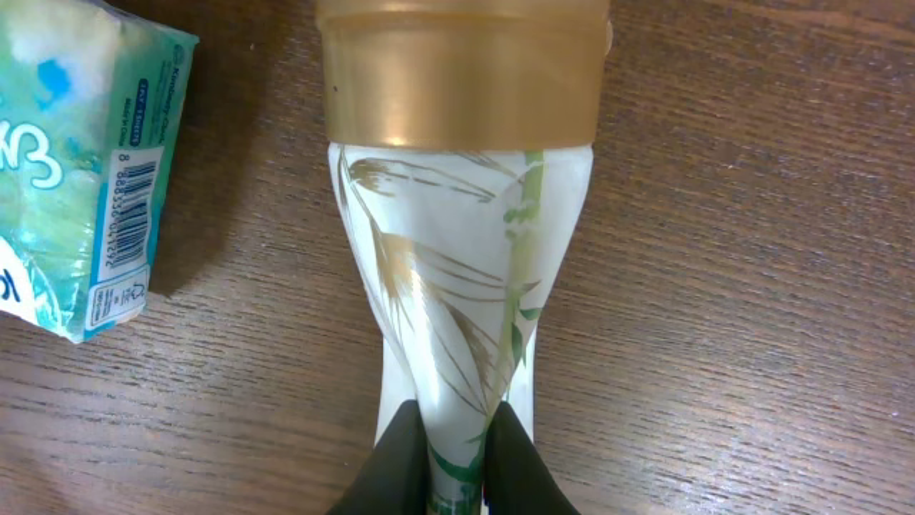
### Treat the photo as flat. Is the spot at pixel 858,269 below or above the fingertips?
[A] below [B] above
B

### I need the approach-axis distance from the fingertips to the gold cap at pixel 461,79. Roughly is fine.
1 centimeter.

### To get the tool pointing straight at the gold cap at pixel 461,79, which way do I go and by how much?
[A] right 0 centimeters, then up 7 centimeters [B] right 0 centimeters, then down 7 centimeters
A

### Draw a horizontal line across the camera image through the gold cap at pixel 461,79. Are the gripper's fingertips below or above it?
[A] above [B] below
B

